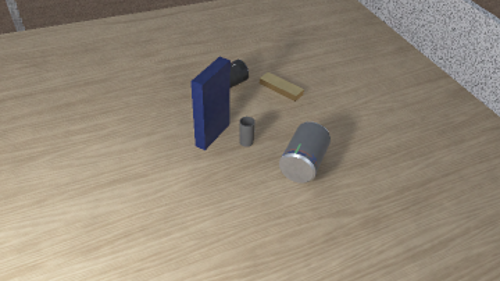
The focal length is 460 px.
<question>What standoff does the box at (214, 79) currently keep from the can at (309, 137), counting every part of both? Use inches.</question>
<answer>5.9 in.</answer>
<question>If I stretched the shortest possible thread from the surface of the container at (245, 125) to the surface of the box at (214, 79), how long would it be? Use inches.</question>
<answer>1.7 in.</answer>
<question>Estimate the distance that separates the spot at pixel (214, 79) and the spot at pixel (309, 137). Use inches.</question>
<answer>8.2 in.</answer>
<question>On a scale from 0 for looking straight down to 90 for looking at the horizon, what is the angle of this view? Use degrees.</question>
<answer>48°.</answer>
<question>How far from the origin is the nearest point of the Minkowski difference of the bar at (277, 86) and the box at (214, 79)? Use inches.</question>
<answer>6.4 in.</answer>
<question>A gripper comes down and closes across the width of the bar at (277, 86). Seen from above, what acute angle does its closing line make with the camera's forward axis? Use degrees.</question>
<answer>38°.</answer>
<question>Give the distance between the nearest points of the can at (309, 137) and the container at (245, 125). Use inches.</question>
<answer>3.1 in.</answer>
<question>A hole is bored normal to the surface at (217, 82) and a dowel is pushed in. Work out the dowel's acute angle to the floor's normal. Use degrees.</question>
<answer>89°.</answer>
